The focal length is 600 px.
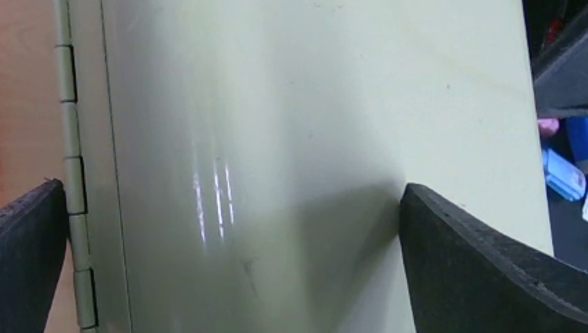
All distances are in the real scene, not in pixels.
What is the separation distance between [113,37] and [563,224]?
1.443ft

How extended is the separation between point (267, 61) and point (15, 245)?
66 millimetres

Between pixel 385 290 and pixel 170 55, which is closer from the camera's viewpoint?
pixel 170 55

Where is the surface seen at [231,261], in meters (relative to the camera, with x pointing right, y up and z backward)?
(-0.014, -0.021, -0.131)

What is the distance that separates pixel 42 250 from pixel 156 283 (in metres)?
0.026

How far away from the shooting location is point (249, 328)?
134 mm

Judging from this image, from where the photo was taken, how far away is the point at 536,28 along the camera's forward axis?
0.936 feet

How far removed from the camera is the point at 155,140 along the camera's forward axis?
0.411ft

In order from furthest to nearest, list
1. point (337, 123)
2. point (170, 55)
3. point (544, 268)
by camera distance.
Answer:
point (337, 123), point (170, 55), point (544, 268)

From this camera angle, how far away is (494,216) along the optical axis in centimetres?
17.4

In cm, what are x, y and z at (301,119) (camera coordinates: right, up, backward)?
(0.1, 1.1, -14.1)

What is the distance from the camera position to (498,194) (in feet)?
0.575

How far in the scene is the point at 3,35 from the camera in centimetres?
25.5

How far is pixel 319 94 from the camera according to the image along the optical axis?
0.144m

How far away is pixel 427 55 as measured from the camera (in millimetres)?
163

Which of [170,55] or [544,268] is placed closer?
[544,268]

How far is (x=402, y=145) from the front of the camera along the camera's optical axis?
15.8cm

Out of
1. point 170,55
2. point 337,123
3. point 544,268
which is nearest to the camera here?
point 544,268

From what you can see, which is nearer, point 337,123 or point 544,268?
point 544,268

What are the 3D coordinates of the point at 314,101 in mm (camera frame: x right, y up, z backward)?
(4, 16, -143)

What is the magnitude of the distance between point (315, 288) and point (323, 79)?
0.049 meters

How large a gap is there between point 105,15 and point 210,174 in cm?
4.2

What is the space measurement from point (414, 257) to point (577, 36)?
0.122 meters
